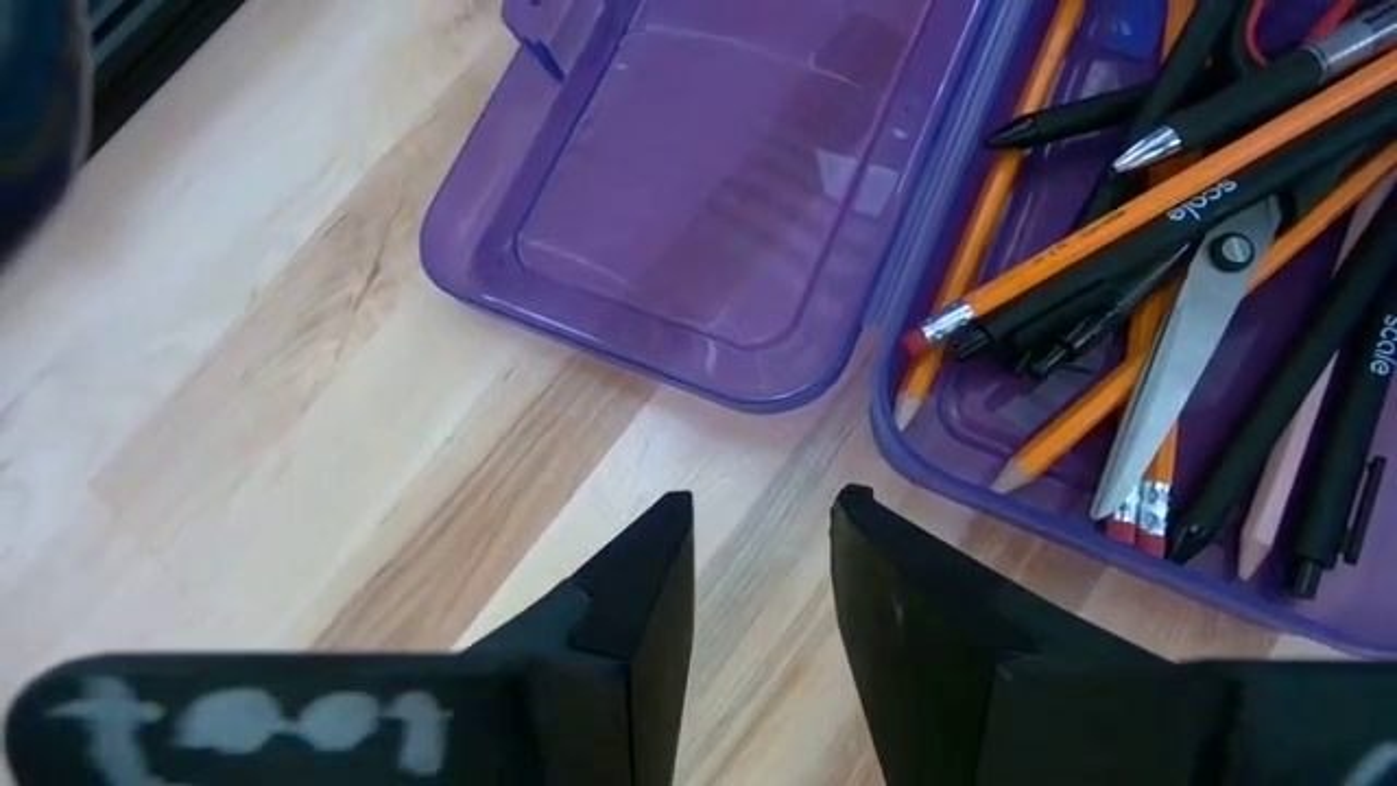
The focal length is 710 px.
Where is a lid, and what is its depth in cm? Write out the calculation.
Location: (710, 134)
Opposite edges: (510, 63), (936, 221)
Span in the image = sqrt((936 - 510)^2 + (221 - 63)^2) = 454 px
Actual span ≈ 14.9 cm
Distance = focal length * actual span / span in the image = 710 * 14.9 / 454 = 23.3 cm
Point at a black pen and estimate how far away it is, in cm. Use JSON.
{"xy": [1356, 284], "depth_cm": 19.1}
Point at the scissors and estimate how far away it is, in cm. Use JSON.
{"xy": [1234, 247], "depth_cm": 18.3}
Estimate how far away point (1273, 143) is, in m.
0.181
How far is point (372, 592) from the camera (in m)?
0.211
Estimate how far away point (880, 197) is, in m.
0.223
